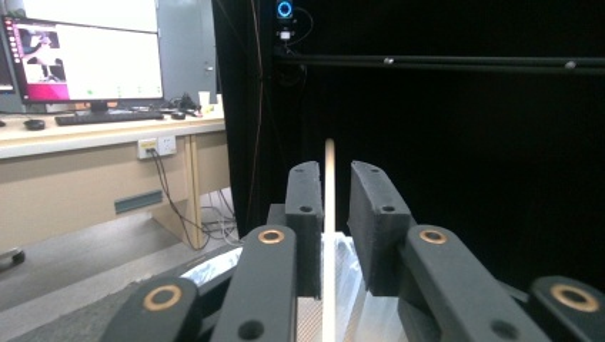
[INFO] the surface at (344, 110) distance from the surface at (221, 91) (m): 0.53
[INFO] front-most of the surface at (293, 81), the surface at (485, 96): surface at (485, 96)
[INFO] 3D dist the surface at (170, 215) to the surface at (293, 81) (m): 1.11
[INFO] measured depth of the surface at (170, 215) (m): 1.88
[INFO] depth excess of the surface at (110, 86) over the surface at (221, 91) (m): 0.23
[INFO] the surface at (344, 110) depth (from camera) (m): 1.29
[INFO] measured depth of the surface at (24, 103) (m): 1.35
